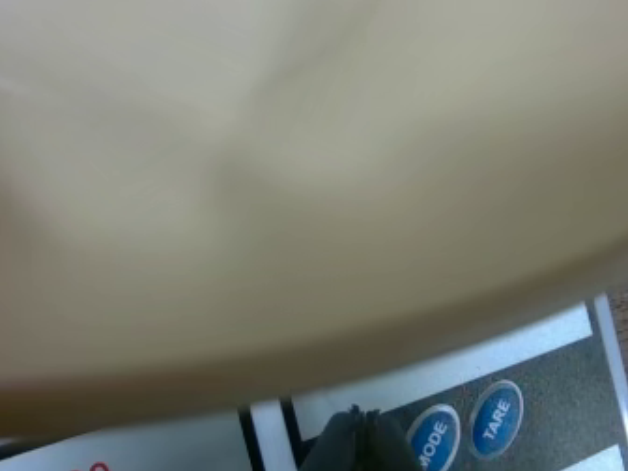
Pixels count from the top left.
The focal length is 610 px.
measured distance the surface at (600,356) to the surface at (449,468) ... 41 mm
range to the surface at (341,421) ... 90 mm
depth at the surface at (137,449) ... 98 mm
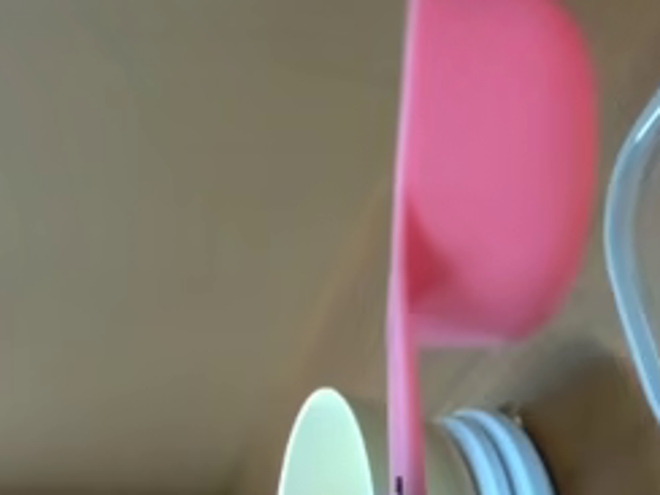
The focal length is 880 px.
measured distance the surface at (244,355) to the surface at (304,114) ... 353 mm
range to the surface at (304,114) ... 666 mm
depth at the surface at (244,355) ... 939 mm
